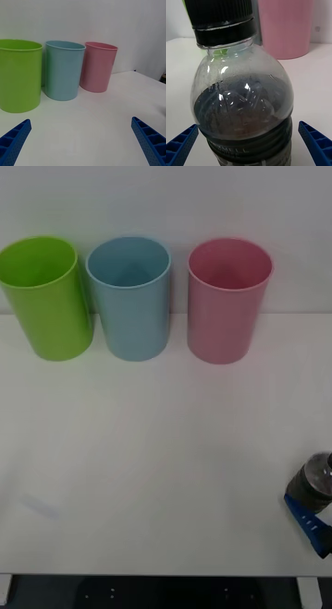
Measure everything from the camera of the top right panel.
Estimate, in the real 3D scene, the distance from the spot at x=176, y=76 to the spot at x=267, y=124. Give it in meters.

0.438 meters

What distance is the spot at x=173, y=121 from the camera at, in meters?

0.256 meters

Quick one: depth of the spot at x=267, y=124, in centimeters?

7.3 centimeters

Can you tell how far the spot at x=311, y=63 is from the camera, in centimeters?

37.3 centimeters

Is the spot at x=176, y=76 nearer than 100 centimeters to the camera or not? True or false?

true

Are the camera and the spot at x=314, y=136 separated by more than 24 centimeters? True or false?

false

